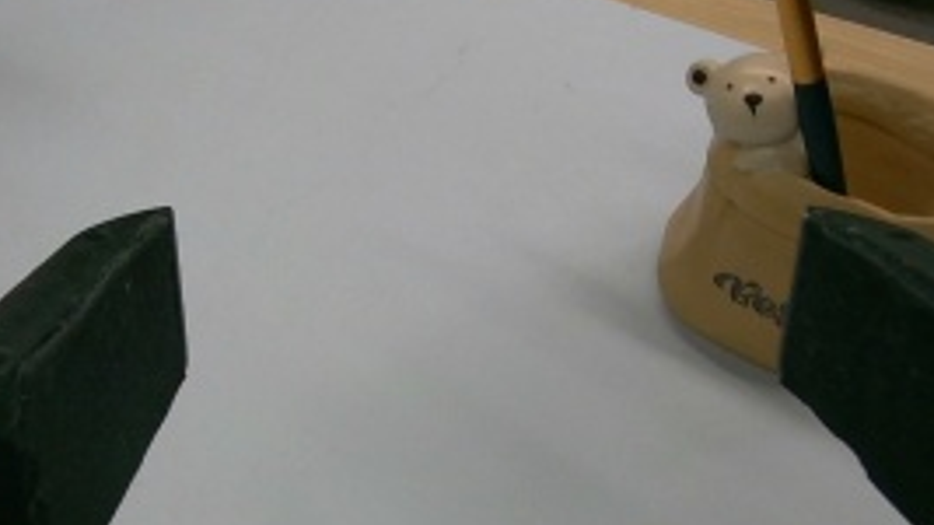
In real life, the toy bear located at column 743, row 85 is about 3.0 cm long.
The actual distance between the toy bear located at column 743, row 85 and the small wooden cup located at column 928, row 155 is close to 7.9 cm.
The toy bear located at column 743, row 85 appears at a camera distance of 19.6 cm.
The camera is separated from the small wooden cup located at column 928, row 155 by 22.8 cm.
